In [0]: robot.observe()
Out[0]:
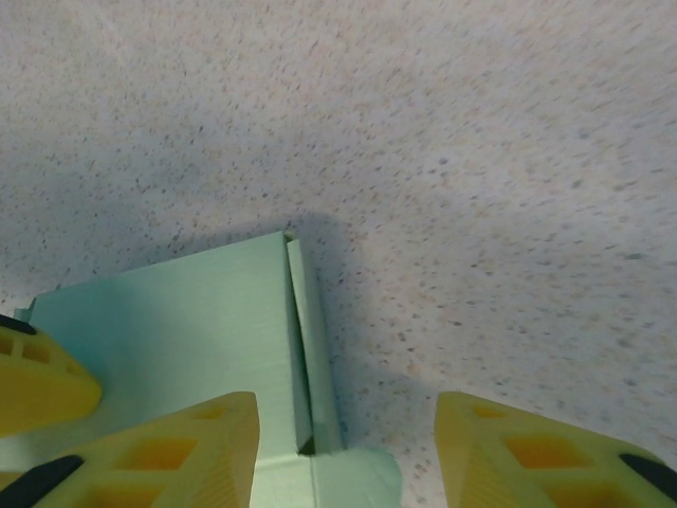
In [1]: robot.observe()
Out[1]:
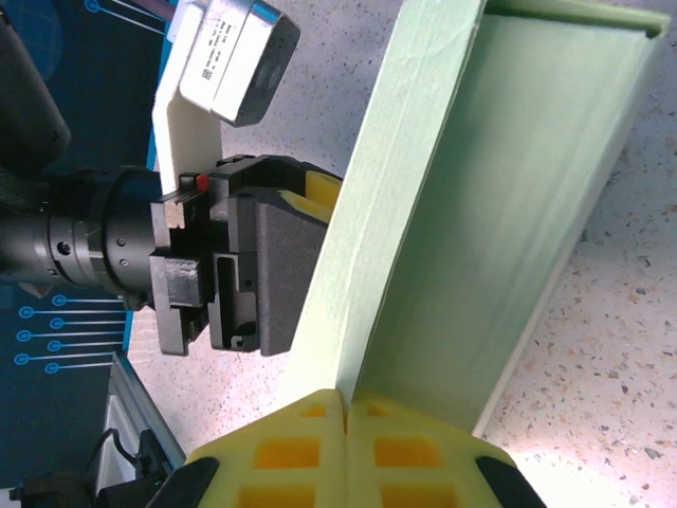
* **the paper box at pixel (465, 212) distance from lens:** 9 cm
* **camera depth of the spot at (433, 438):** 7 cm
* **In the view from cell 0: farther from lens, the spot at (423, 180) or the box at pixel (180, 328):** the spot at (423, 180)
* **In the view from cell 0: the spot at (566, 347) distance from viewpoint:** 19 cm
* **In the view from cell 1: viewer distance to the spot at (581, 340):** 16 cm
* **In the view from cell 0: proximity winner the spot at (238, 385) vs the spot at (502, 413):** the spot at (502, 413)
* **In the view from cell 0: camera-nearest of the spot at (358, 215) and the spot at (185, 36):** the spot at (358, 215)
